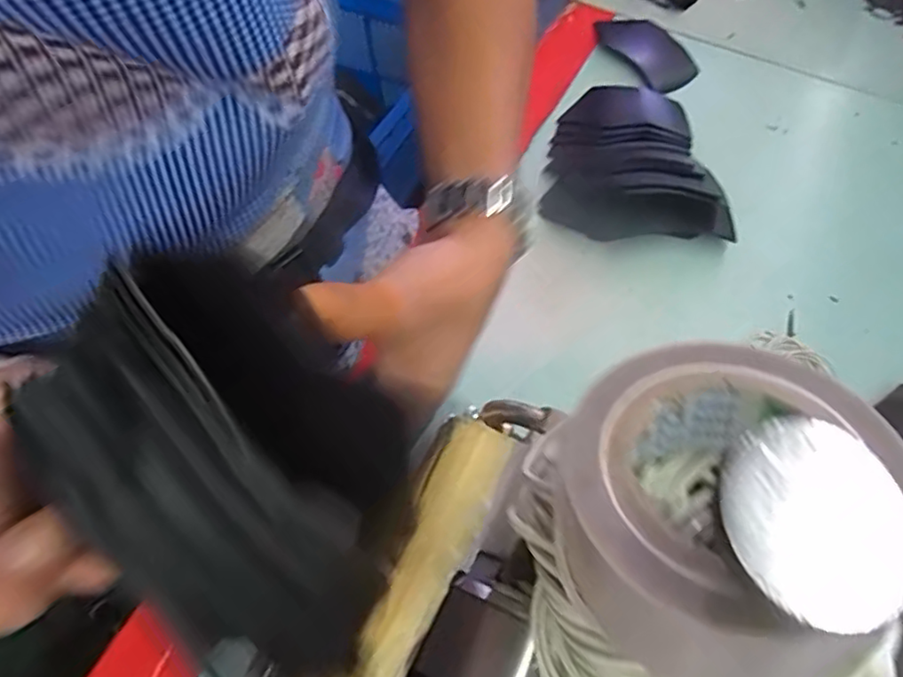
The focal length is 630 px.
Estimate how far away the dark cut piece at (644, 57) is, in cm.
70.4
